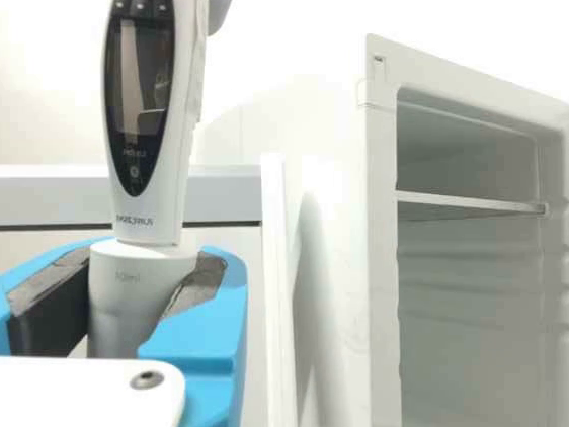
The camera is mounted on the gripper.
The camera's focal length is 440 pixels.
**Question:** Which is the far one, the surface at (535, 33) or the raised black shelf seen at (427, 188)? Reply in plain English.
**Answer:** I can't find the raised black shelf in this picture.

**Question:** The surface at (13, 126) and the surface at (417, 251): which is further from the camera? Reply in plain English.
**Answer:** Between the surface at (13, 126) and the surface at (417, 251), the one lying at greater depth is the surface at (13, 126).

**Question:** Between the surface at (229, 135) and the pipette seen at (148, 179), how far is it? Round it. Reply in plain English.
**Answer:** The real-world distance between the pipette seen at (148, 179) and the surface at (229, 135) is approximately 44 cm.

